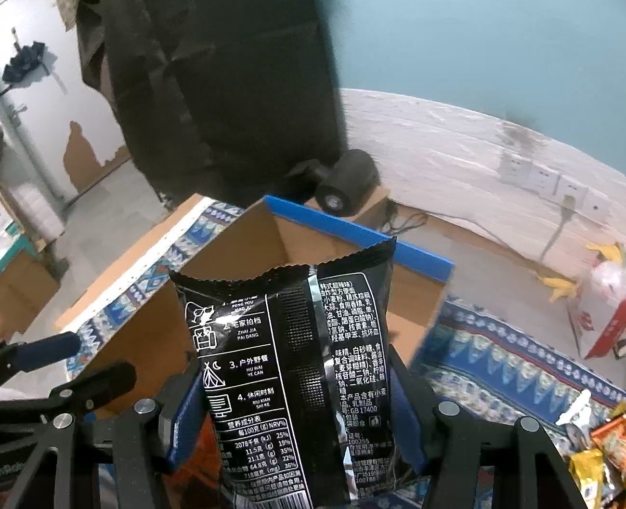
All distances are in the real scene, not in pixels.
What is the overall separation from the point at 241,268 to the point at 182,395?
0.271 meters

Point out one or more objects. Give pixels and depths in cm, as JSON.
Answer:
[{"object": "black packet", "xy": [289, 377], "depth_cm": 8.9}]

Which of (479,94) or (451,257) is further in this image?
(451,257)

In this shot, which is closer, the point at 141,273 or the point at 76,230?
the point at 141,273

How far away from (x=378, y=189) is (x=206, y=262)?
29.98 inches

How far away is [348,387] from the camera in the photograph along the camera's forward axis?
9.0 centimetres

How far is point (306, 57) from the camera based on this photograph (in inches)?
26.36

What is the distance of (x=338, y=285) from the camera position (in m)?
0.102

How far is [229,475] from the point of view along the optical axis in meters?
0.077

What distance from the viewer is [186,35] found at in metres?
0.429

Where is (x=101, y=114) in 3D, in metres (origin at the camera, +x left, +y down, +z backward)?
(1.640, -1.152, -1.726)

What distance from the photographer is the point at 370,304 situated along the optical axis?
0.330 feet

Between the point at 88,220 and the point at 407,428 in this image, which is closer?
the point at 407,428

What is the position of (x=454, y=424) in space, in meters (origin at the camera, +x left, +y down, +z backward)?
(-0.039, 0.045, -0.064)

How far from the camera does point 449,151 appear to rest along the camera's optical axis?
0.735 metres

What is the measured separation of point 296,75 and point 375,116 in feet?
0.888

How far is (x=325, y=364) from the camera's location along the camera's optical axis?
0.091 m

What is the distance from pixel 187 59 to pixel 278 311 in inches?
23.48
